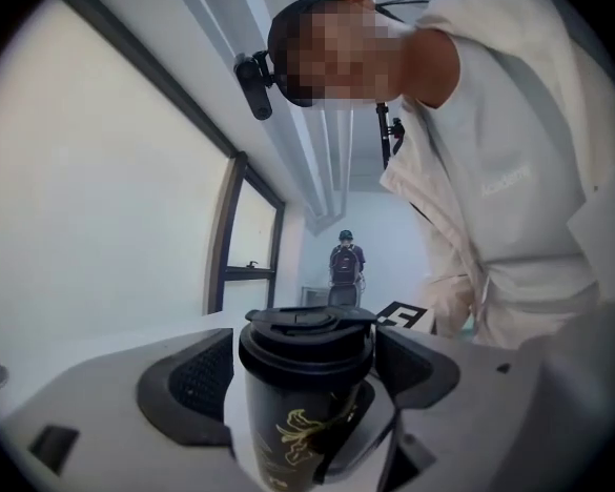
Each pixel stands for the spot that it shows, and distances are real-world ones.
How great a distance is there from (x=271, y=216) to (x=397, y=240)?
6.584ft

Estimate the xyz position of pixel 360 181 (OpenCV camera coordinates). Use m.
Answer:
(0.941, -1.170, 2.683)

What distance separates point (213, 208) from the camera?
40.78 inches

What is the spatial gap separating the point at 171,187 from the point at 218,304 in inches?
31.33

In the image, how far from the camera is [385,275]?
2334mm

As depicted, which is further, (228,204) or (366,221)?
(366,221)

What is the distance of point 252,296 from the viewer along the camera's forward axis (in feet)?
5.25

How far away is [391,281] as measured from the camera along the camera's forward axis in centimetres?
230.3

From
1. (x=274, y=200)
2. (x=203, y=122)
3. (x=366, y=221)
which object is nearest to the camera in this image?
(x=203, y=122)

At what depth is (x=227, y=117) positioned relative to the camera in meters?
0.84

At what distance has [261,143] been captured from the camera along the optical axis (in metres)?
1.11

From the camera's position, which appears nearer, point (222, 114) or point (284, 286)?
point (222, 114)

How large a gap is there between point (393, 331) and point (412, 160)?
0.768 ft

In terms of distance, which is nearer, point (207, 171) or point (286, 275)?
point (207, 171)

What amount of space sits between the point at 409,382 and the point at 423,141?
268mm

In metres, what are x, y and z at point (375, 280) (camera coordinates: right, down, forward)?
(1.073, 0.533, 2.344)

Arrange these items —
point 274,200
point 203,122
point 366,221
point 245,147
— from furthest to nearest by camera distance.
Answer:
1. point 366,221
2. point 274,200
3. point 245,147
4. point 203,122

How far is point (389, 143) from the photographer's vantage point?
0.25 m

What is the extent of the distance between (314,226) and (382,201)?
1.26 metres

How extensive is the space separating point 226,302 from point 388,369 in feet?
4.53

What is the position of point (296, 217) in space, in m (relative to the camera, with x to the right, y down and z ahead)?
(-0.145, -0.400, 2.173)

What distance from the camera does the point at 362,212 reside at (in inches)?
101.53

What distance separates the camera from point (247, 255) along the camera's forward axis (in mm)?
1488
